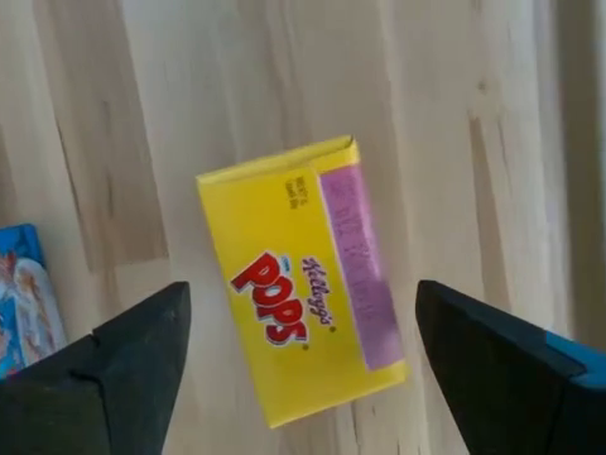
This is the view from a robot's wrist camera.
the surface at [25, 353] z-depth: 0.170 m.
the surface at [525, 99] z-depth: 0.243 m.
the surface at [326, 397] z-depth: 0.109 m.
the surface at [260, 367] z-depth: 0.106 m.
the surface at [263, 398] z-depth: 0.107 m.
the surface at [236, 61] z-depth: 0.212 m.
